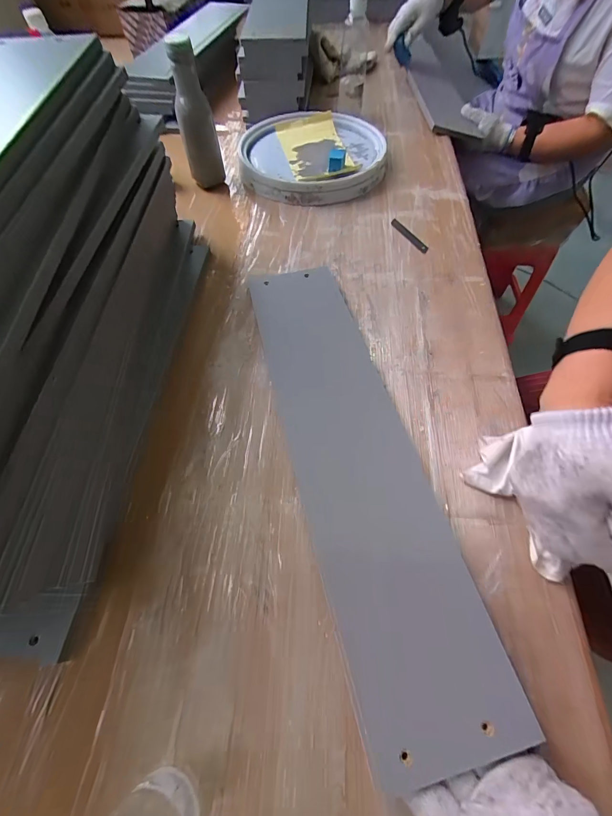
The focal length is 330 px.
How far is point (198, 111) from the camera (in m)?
0.558
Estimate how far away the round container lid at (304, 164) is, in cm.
70.8
